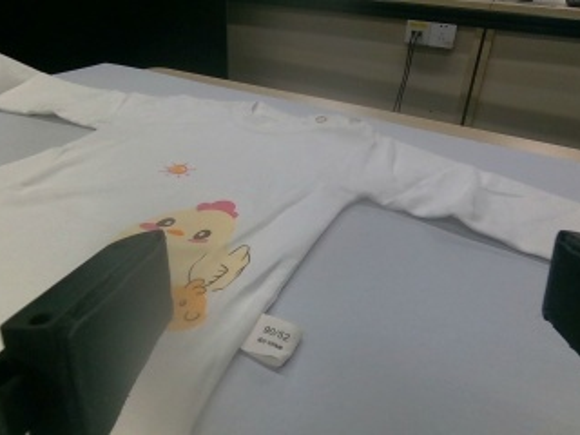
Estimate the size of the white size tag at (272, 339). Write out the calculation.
True size ~ 2.3 cm
Edge pixels: (259, 362), (285, 320)
Apparent size = sqrt((285 - 259)**2 + (362 - 320)**2) = 49 px
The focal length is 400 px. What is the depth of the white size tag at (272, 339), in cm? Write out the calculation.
Distance from the camera = focal length * true size / apparent size = 400 * 2.3 / 49 = 18.8 cm
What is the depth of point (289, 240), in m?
0.25
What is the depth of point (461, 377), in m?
0.17
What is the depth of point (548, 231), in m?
0.27
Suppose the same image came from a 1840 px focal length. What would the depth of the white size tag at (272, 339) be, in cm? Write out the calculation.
Distance from the camera = focal length * true size / apparent size = 1840 * 2.3 / 49 = 86.4 cm
